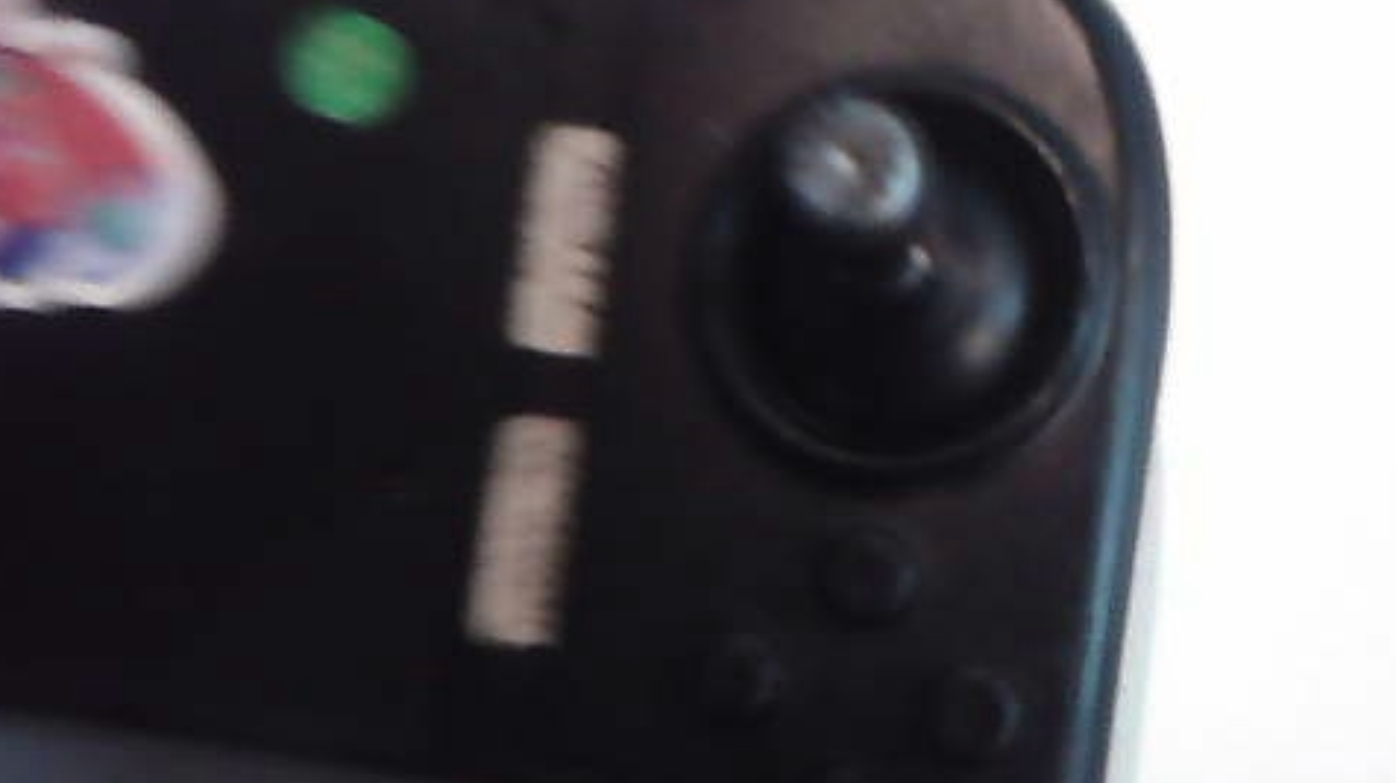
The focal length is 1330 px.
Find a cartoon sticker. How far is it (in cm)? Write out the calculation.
Location: (83, 197)
Edge pixels: (79, 21), (79, 303)
Span in pixels = 303 - 21 = 282 px
Actual span ≈ 2.6 cm
Distance = focal length * actual span / span in pixels = 1330 * 2.6 / 282 = 12.3 cm
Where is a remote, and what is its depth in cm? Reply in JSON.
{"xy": [558, 350], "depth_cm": 11.6}
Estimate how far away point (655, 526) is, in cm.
10.5
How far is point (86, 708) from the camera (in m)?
0.122
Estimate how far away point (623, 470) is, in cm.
10.6
